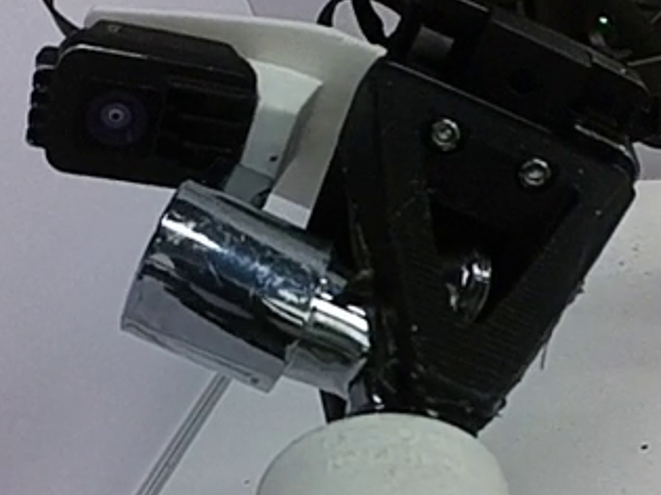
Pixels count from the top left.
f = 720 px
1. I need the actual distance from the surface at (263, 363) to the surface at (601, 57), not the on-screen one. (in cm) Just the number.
10.8
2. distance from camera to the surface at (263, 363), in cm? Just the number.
11.6
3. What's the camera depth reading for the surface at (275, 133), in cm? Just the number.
17.1
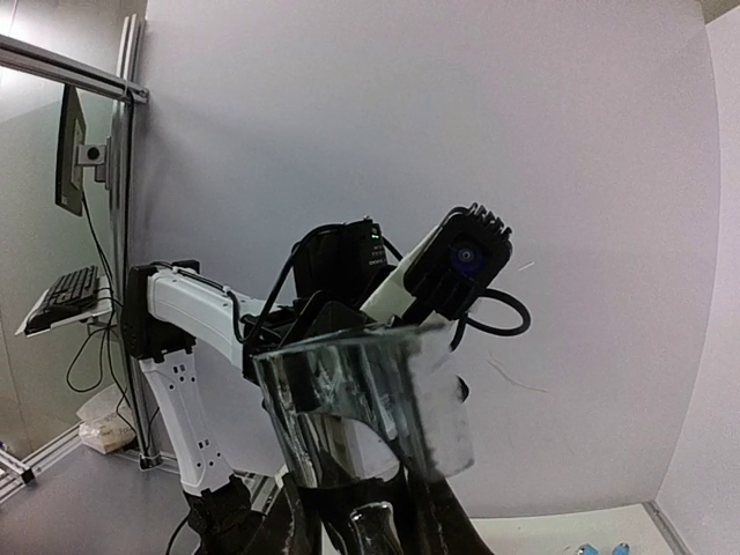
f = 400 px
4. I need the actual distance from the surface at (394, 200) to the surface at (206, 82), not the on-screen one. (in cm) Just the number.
37.9
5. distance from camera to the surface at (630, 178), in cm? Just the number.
51.2
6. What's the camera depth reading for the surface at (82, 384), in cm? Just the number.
116.7
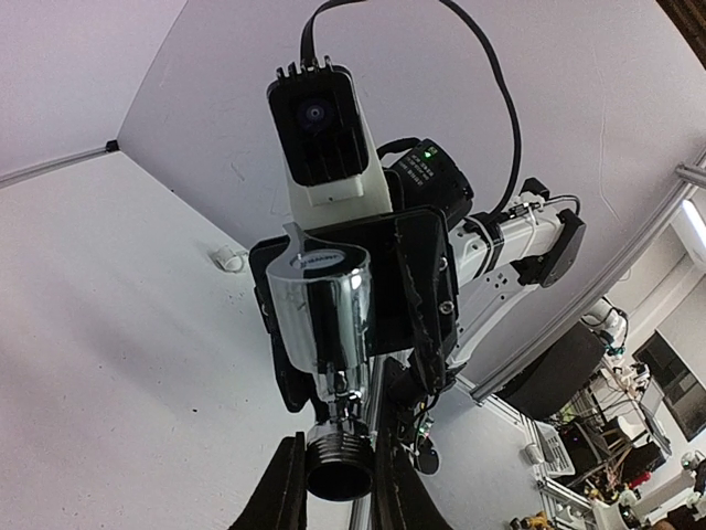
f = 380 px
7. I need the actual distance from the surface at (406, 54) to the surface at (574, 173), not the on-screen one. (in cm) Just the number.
39.1
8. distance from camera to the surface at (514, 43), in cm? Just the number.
55.1
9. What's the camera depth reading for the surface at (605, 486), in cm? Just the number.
210.0
